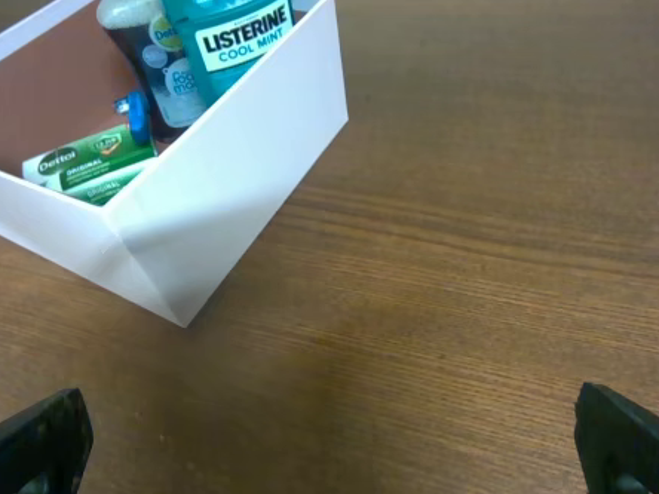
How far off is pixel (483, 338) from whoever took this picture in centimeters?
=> 23.1
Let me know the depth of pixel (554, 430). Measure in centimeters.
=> 20.2
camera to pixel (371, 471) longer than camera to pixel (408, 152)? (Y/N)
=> N
